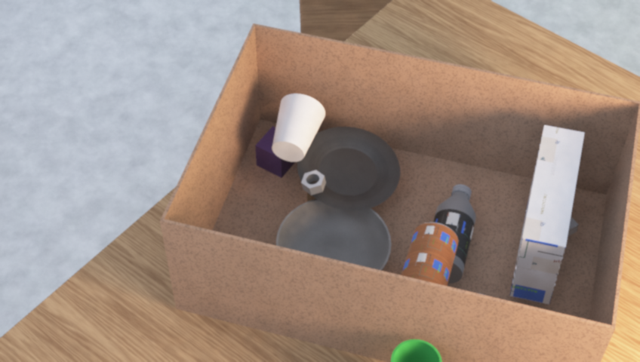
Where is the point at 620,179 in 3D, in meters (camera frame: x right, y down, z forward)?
(0.446, -0.003, 1.554)

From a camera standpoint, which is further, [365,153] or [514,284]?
[365,153]

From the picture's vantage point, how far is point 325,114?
68.64 inches

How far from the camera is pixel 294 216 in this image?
1622mm

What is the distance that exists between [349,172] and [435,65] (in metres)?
0.22

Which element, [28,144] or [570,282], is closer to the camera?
[570,282]

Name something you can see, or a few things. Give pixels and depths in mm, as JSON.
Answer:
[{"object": "cup", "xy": [296, 126], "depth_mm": 1616}, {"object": "plate", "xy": [352, 167], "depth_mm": 1662}]

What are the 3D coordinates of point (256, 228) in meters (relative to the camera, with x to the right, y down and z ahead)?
(-0.101, 0.075, 1.655)

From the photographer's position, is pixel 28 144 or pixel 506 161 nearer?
pixel 506 161

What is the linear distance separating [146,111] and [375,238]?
161.7 centimetres

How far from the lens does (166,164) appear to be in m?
2.97

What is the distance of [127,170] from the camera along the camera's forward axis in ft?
9.69

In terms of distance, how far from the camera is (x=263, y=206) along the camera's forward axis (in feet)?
5.52

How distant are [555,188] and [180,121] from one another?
175.8cm

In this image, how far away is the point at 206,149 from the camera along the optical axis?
1.52 meters

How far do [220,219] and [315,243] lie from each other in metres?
0.16

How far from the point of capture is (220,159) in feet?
5.28

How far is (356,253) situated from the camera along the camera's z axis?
1.62 meters
